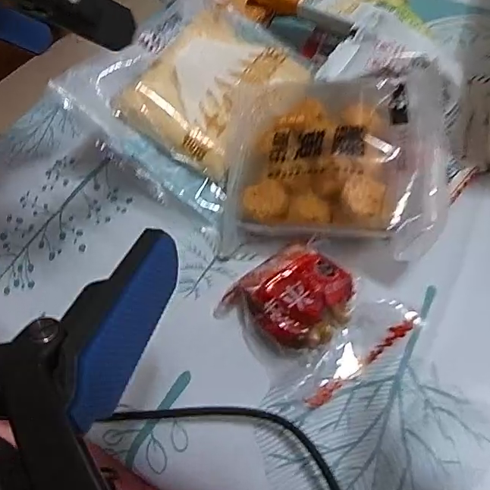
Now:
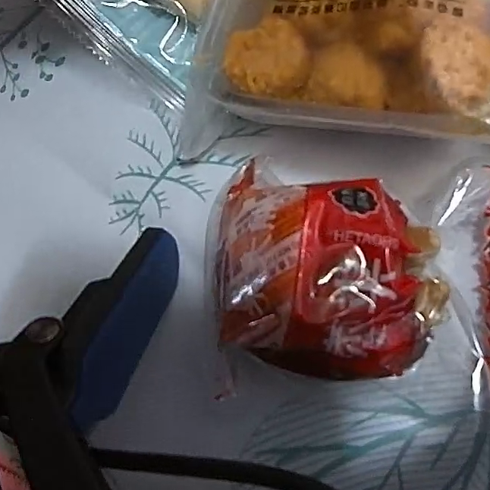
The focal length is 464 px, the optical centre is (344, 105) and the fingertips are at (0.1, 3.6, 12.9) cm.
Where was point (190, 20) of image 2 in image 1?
[215, 179]
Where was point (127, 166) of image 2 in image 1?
[186, 263]
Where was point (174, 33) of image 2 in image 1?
[205, 187]
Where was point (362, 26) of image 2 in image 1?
[314, 182]
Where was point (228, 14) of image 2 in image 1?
[242, 177]
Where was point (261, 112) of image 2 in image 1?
[263, 229]
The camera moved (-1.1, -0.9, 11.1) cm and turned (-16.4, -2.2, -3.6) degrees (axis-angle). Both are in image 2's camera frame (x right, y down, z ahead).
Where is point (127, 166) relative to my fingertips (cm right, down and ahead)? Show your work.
In image 1: (186, 263)
Lens distortion: large, but it has little effect on this depth
With the camera's turn undone = (186, 263) rotated by (16.4, 2.2, 3.6) degrees = (208, 115)
Parallax in x = 208 − 127 = 81 px
Pixels from centre = 208 − 344 = -136 px
Depth = (focal length × move right − pixels from centre × move ahead) / parallax = (464 × (-1.1) − (-136) × 11.1) / 81 = (-510.4 − (-1509.6)) / 81 = 999.2 / 81 = 12.3 cm
Right of the camera ≈ -6.3 cm
Down from the camera ≈ 1.8 cm
From the fingertips = (right, down, depth) − fingertips = (-6.3, 1.8, 12.3) − (0.1, 3.6, 12.9) = (-6.4, -1.8, -0.6) cm
Would closing now pinch that exact spot? no
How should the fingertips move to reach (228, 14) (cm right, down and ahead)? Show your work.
In image 1: (242, 177)
Lens distortion: small
With the camera's turn undone = (242, 177) rotated by (16.4, 2.2, 3.6) degrees = (261, 37)
Parallax in x = 261 − 228 = 33 px
Pixels from centre = 261 − 344 = -83 px
Depth = (focal length × move right − pixels from centre × move ahead) / parallax = (464 × (-1.1) − (-83) × 11.1) / 33 = (-510.4 − (-921.3)) / 33 = 410.9 / 33 = 12.5 cm
Right of the camera = (x − centre x) × depth / focal length = (228 − 344) × 12.5 / 464 = -3.1 cm
Down from the camera = (y − centre y) × depth / focal length = (14 − 105) × 12.5 / 464 = -2.5 cm
From the fingertips = (right, down, depth) − fingertips = (-3.1, -2.5, 12.5) − (0.1, 3.6, 12.9) = (-3.2, -6.1, -0.4) cm
Would closing now pinch that exact spot? no
